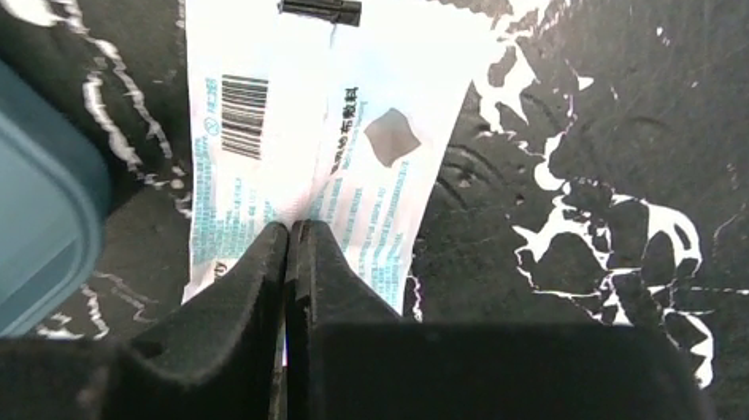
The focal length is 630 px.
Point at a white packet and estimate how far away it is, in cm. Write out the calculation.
Pixel: (321, 121)
Edge pixels: (192, 136), (445, 149)
Apparent size = √((445 - 192)² + (149 - 136)²) = 253 px
Actual size ≈ 5.7 cm
Distance = focal length × actual size / apparent size = 630 × 5.7 / 253 = 14.2 cm
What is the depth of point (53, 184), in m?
0.143
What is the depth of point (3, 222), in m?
0.178
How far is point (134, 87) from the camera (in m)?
0.164
